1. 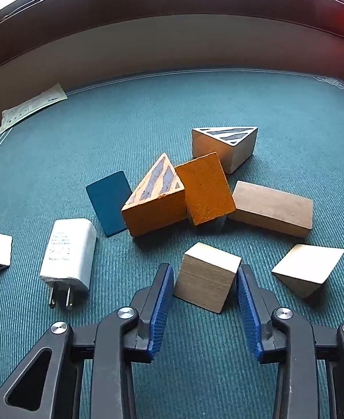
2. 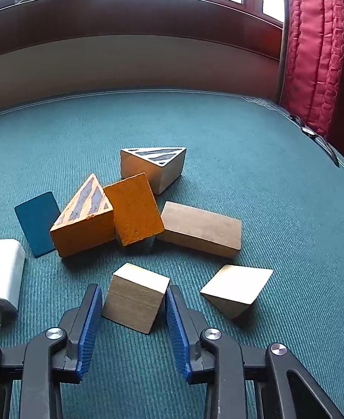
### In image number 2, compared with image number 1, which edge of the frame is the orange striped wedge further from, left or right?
right

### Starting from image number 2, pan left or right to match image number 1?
left

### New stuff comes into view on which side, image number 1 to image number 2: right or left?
right

